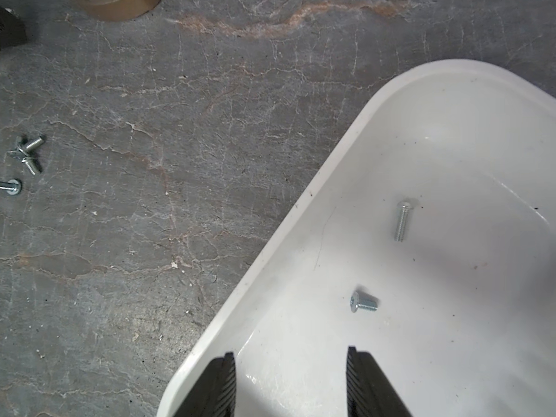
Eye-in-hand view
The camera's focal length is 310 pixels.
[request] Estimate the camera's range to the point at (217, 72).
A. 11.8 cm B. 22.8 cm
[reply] B
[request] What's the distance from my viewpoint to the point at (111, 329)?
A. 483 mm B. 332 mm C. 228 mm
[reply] C
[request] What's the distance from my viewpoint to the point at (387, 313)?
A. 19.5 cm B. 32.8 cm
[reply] A
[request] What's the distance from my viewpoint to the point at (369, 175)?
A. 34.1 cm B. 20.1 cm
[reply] B
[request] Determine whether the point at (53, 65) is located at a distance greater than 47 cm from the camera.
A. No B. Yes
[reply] A
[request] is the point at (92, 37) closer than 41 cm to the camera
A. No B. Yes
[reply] B
